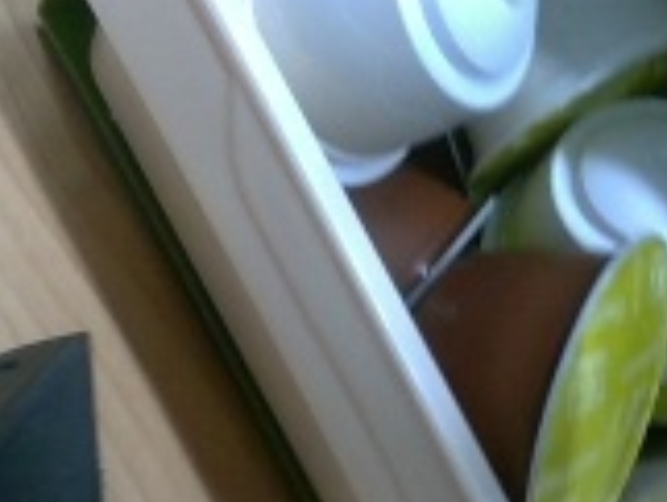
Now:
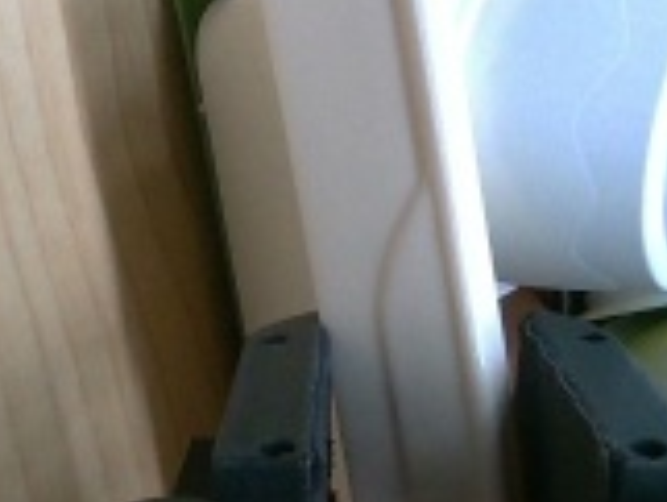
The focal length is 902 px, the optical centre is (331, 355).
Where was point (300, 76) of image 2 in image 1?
[127, 49]
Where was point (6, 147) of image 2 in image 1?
out of view
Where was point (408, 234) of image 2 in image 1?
[239, 134]
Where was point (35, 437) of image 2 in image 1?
hidden
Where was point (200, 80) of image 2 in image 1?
[94, 100]
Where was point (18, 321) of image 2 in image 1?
out of view
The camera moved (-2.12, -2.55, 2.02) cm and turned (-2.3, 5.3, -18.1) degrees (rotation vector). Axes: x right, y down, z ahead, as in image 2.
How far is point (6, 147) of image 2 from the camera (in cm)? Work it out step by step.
Same point in image 1: out of view, so can't triangulate
Depth ≈ 11.9 cm
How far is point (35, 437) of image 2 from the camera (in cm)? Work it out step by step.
Same point in image 1: hidden, so can't triangulate
Depth ≈ 12.0 cm
